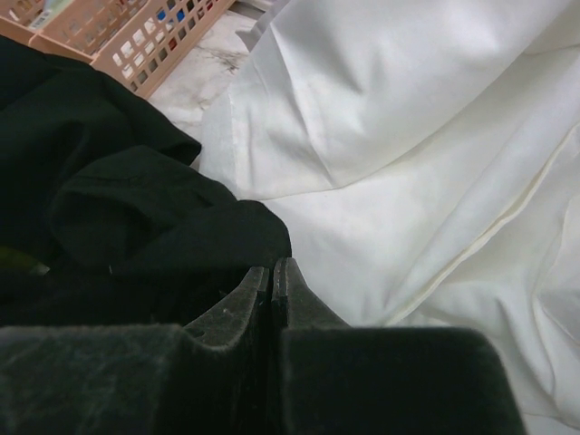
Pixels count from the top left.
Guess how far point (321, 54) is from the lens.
~24.6 centimetres
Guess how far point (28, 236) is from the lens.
~26.4 centimetres
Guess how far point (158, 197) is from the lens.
~24.4 centimetres
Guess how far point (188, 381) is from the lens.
~3.7 centimetres
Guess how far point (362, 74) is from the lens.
~23.9 centimetres
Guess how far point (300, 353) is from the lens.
~3.3 centimetres
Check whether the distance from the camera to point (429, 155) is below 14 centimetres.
no
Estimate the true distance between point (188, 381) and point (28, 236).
~29.4 centimetres
